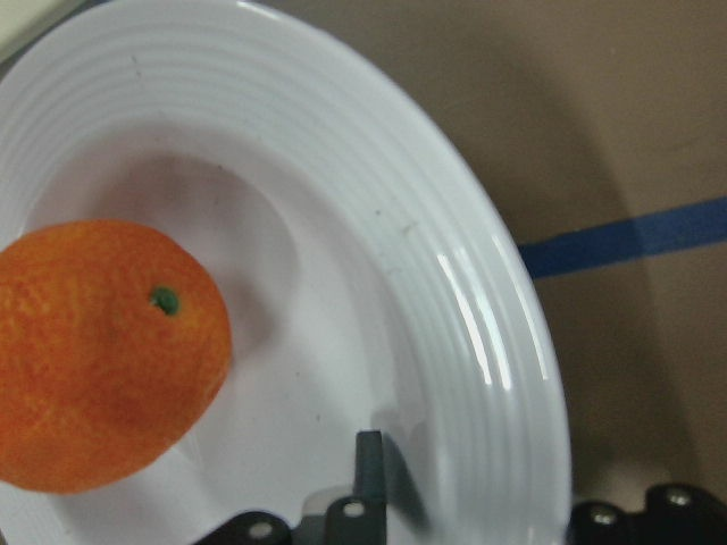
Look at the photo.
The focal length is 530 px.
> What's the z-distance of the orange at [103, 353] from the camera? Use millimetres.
Around 118 millimetres
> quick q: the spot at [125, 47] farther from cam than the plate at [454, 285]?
Yes
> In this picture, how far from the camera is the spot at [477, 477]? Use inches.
Around 4.5 inches
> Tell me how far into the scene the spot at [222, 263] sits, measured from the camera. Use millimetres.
Around 162 millimetres
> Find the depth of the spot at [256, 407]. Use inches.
Around 6.5 inches
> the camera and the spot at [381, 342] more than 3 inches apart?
Yes
